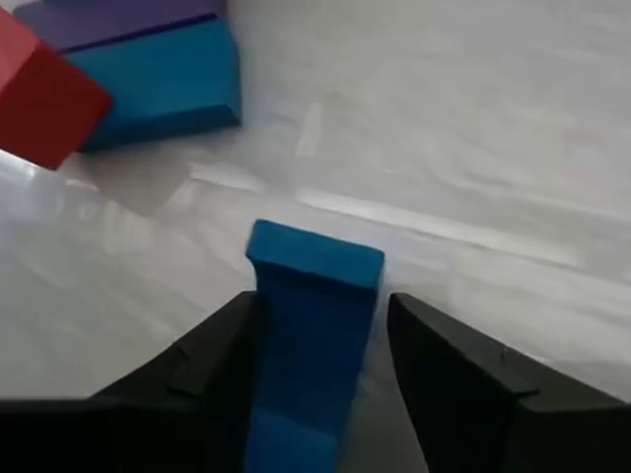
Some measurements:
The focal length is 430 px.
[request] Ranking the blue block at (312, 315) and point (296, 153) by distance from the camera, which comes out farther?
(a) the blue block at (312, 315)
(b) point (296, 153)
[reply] b
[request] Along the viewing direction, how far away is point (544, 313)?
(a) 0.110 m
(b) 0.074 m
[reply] a
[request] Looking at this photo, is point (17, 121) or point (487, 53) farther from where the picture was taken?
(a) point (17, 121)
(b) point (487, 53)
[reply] b
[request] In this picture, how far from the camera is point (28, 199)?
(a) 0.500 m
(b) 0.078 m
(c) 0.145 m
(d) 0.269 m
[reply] c
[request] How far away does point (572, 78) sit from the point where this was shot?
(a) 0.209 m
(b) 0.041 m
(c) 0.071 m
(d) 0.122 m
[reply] d
